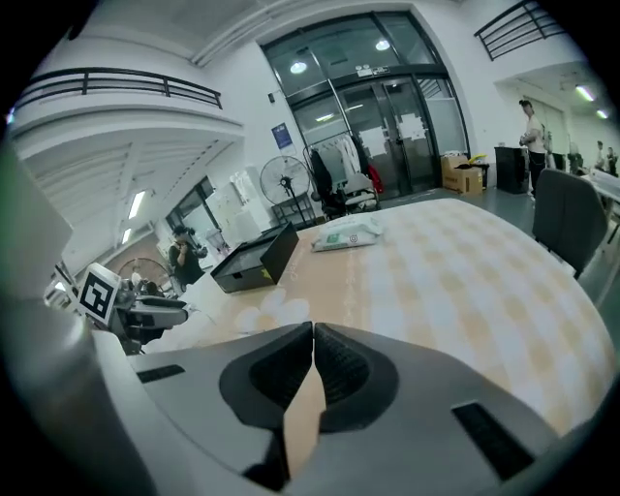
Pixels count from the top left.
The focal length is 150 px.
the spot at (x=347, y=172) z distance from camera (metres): 2.48
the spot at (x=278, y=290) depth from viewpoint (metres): 0.34
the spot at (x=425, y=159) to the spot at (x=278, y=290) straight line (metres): 3.82
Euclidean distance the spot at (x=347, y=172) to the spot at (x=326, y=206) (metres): 0.76
